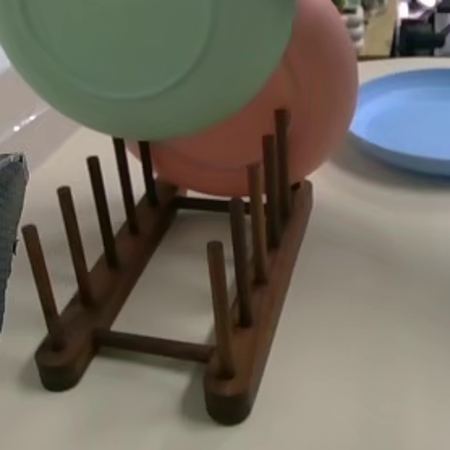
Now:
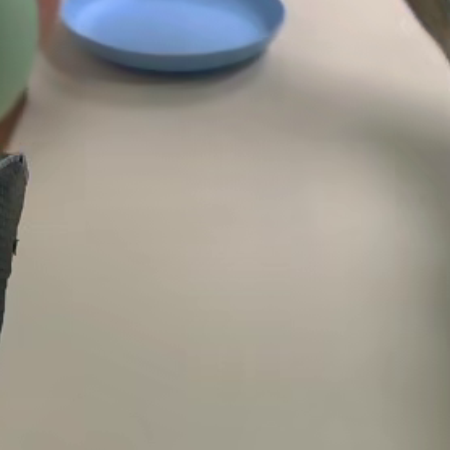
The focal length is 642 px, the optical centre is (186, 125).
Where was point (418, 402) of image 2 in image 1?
out of view
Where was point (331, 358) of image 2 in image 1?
out of view
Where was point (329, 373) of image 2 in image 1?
out of view
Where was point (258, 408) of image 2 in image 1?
out of view
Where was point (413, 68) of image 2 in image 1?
out of view
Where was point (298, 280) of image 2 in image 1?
out of view
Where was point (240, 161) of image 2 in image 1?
out of view
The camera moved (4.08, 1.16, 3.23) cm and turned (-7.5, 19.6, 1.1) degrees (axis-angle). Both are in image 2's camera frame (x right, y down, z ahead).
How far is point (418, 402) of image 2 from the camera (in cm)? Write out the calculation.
Same point in image 1: out of view, so can't triangulate
Depth by eye ~ 25.5 cm
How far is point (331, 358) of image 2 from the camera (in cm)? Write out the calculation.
Same point in image 1: out of view, so can't triangulate
Depth by eye ~ 27.4 cm
